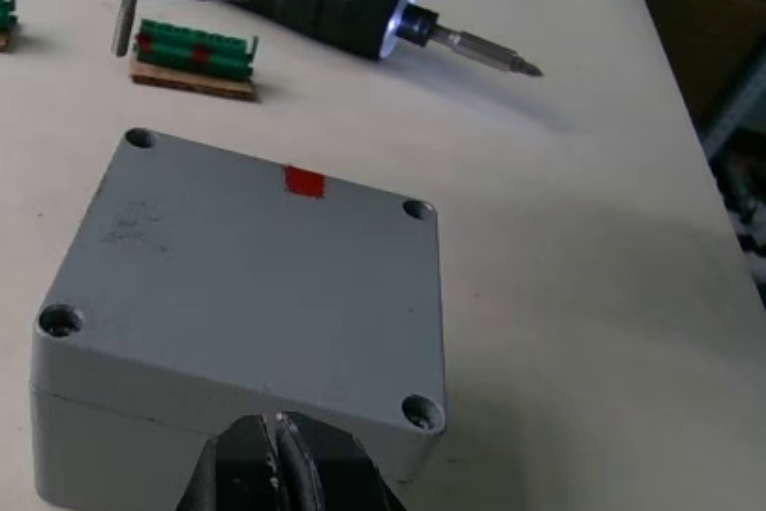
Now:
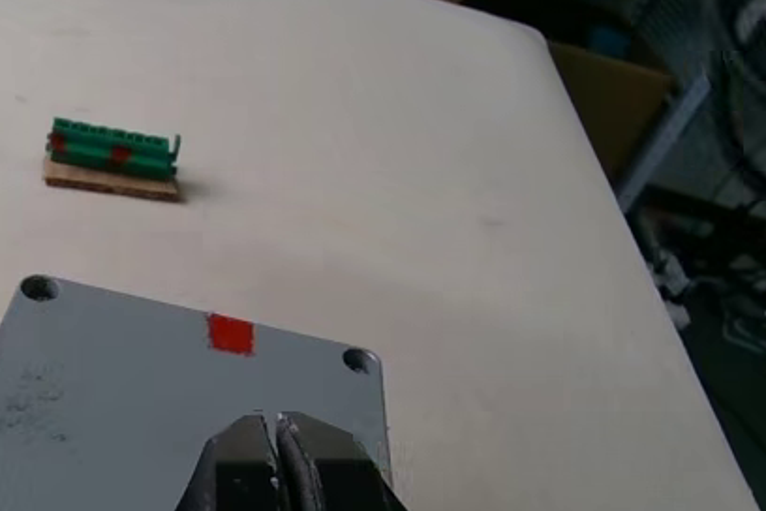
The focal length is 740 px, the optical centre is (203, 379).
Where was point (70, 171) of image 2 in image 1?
[154, 70]
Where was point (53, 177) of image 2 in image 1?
[139, 75]
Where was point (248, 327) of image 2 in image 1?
[320, 178]
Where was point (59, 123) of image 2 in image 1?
[145, 23]
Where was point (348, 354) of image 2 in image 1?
[407, 203]
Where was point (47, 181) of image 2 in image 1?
[134, 78]
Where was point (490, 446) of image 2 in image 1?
[538, 323]
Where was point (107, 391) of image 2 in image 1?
[200, 219]
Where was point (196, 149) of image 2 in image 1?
[270, 56]
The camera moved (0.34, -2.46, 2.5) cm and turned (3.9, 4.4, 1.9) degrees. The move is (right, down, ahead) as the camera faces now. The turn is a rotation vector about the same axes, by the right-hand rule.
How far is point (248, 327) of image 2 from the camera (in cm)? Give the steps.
Match in image 1: (320, 178)
Lens distortion: small
Corrected for the turn = (320, 178) rotated by (-3.9, -4.4, -1.9) degrees = (255, 230)
Parallax in y = 230 - 327 = -97 px
Pixels from centre = 230 - 379 = -149 px
Depth = (focal length * move down - pixels from centre * move ahead) / parallax = (740 * (-2.46) - (-149) * 2.5) / (-97) = (-1820.4 - (-372.5)) / (-97) = -1447.9 / (-97) = 14.9 cm
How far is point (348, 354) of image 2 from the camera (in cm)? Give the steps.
Match in image 1: (407, 203)
Lens distortion: small
Corrected for the turn = (407, 203) rotated by (-3.9, -4.4, -1.9) degrees = (340, 253)
Parallax in y = 253 - 354 = -101 px
Pixels from centre = 253 - 379 = -126 px
Depth = (focal length * move down - pixels from centre * move ahead) / parallax = (740 * (-2.46) - (-126) * 2.5) / (-101) = (-1820.4 - (-315)) / (-101) = -1505.4 / (-101) = 14.9 cm
